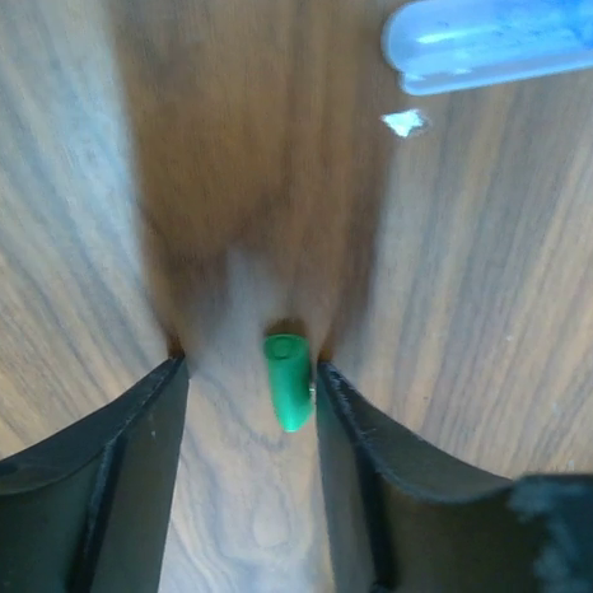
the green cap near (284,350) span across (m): 0.01
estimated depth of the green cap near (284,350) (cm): 14
